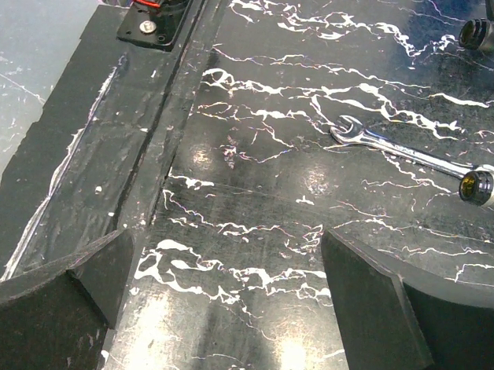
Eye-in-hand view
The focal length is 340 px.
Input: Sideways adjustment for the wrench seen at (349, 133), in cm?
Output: Just about 12.6 cm to the right.
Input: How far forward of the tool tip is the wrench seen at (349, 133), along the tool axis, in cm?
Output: Roughly 18.8 cm.
